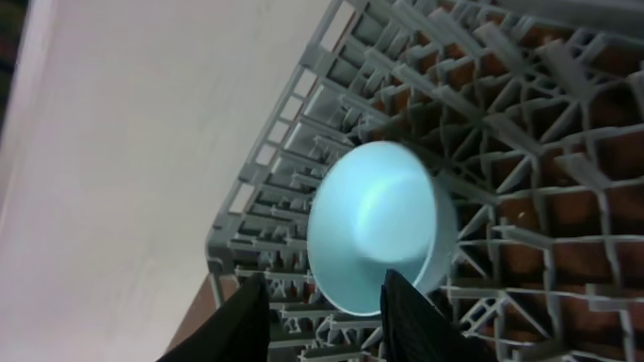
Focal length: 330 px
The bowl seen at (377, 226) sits one hundred eighty-five millimetres from the gripper's fingertips.
